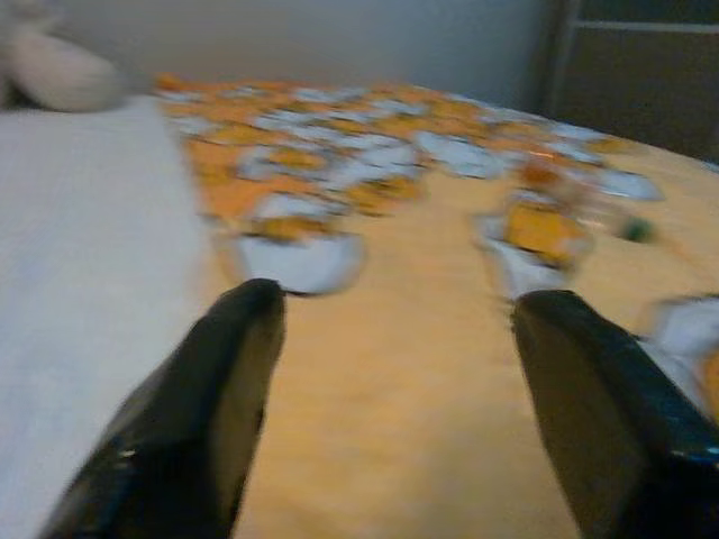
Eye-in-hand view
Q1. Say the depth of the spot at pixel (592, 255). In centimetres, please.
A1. 45.8

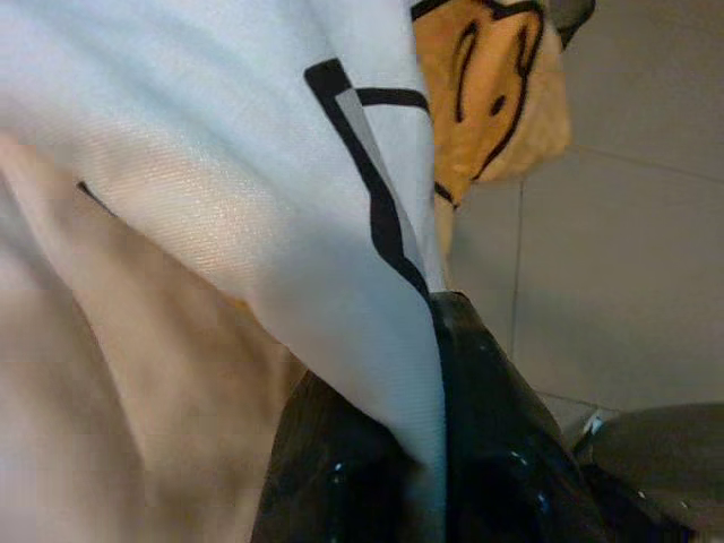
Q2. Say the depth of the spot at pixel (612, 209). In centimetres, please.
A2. 87.3

